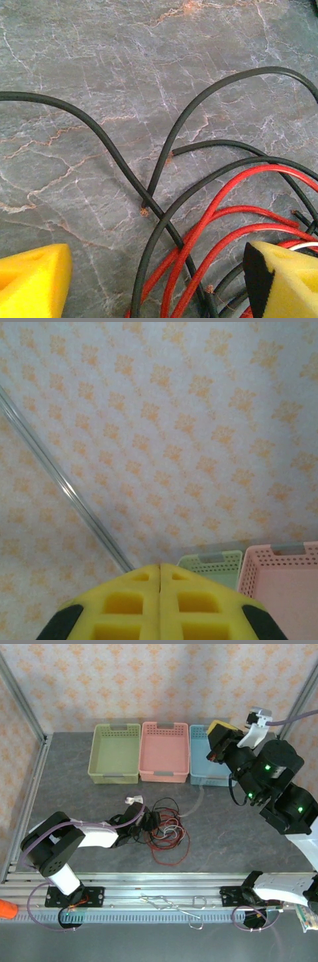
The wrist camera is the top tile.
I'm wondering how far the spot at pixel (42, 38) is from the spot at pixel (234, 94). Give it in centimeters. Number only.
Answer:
10.6
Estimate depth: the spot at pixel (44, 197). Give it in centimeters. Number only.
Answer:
9.8
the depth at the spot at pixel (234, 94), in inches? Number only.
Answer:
6.1
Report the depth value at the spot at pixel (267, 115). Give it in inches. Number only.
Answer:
6.4
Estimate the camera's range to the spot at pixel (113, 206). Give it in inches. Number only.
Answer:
4.3
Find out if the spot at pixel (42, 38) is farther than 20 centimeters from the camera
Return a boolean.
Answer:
false
